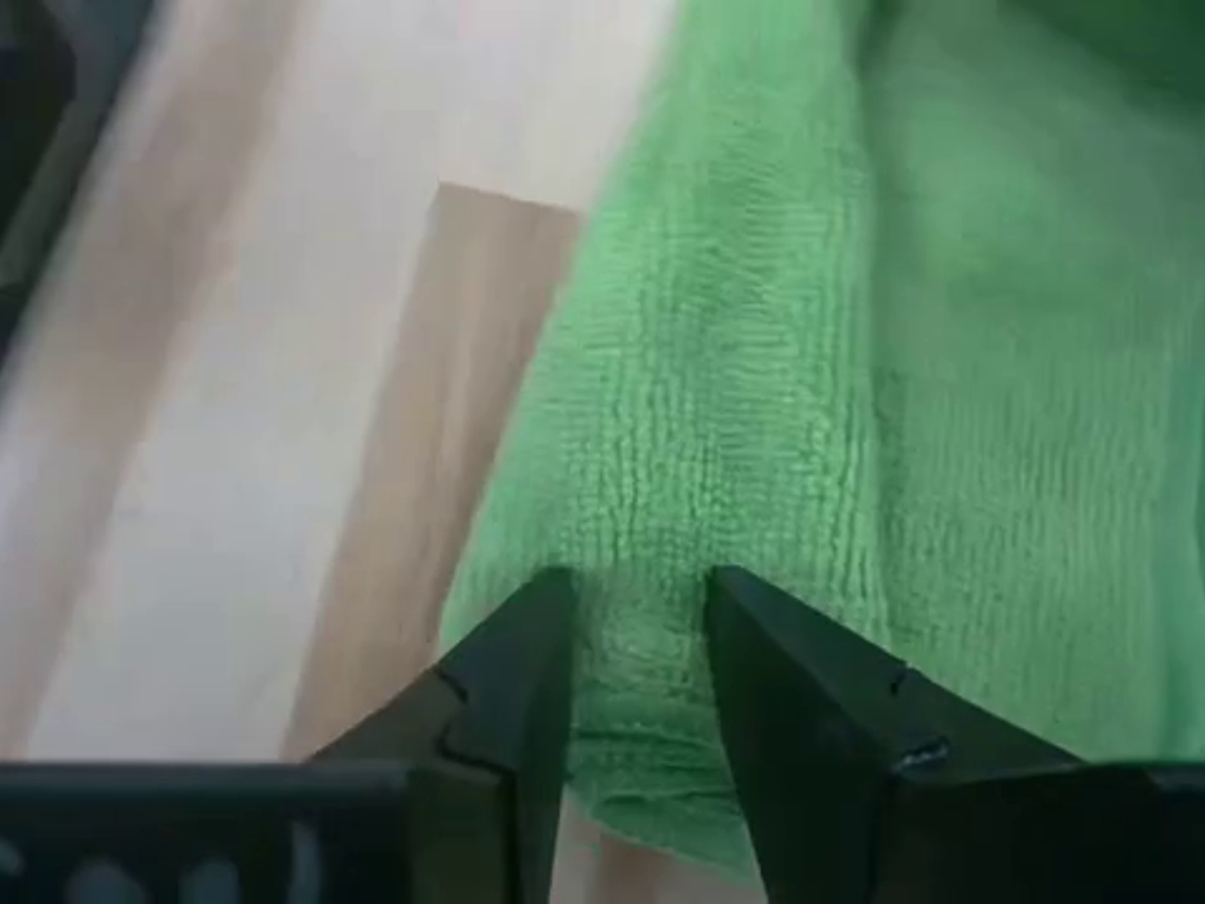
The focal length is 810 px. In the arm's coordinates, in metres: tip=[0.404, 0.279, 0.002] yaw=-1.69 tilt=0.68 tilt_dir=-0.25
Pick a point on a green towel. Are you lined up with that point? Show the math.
Green towel: pixel (633, 603)
Where the gripper would land if lowered vertically: (640, 591)
Error right in the image ~ -0.001 m
Error up in the image ~ -0.001 m
Image right, in the arm's axes = (cos(yaw), sin(yaw)) = (cos(-1.69), sin(-1.69)) = (-0.119, -0.993)
Image up, in the arm's axes = (-sin(yaw), cos(yaw)) = (0.993, -0.119)
Move = error right * image right + error up * image up = -0.001 * (-0.119, -0.993) + (-0.001) * (0.993, -0.119) = (-0.001, 0.001) m
New position = tip + move = (0.404, 0.279) + (-0.001, 0.001) = (0.403, 0.280) m
Length of the move = sqrt((-0.001)**2 + 0.001**2) = 0.001 m
Lined up (within 0.02 m)? 0.001 < 0.02, so yes
